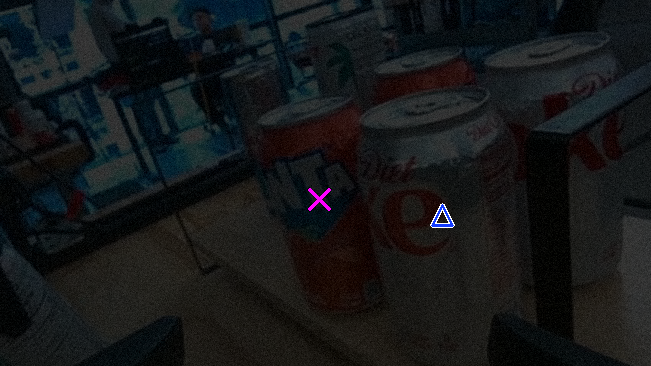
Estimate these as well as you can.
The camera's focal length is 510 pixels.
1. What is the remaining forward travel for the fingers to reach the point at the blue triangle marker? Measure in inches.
about 4.0 in
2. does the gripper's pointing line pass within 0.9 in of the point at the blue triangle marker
no
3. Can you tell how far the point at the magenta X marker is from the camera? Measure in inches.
about 10.8 in
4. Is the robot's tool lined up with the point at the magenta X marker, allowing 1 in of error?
yes
